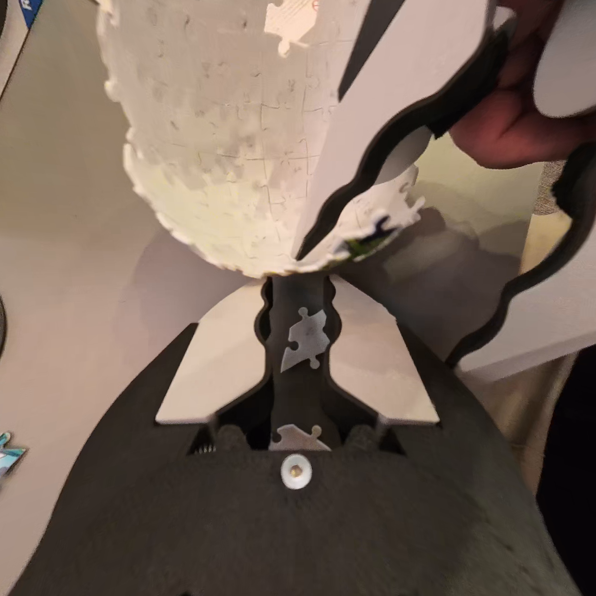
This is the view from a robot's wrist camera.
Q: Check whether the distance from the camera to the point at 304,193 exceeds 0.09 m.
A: yes
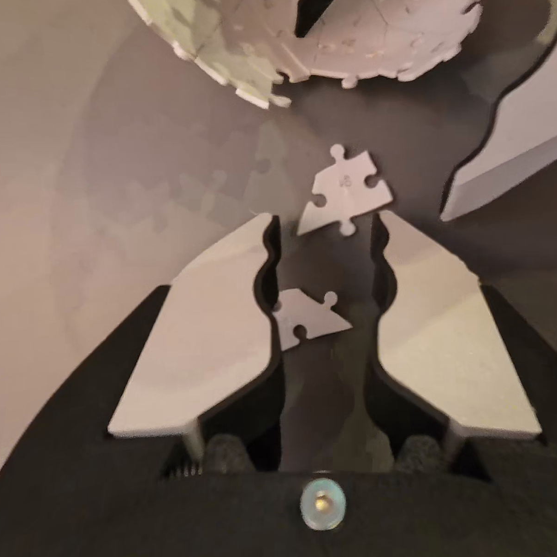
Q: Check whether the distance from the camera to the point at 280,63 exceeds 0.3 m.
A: no
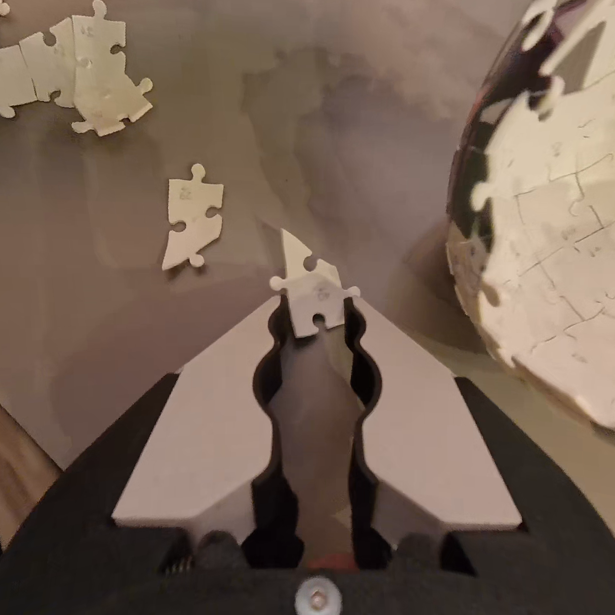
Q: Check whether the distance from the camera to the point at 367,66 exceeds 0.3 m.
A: no
